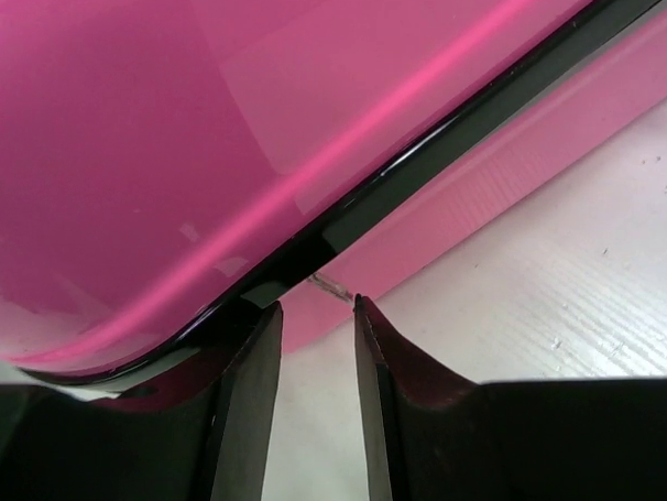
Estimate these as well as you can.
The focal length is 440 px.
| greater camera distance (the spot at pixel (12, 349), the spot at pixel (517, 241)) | The spot at pixel (517, 241). |
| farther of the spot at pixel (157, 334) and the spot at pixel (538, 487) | The spot at pixel (157, 334). |
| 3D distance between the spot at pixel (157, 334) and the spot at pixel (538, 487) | 0.105 m. |
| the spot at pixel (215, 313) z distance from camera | 0.117 m. |
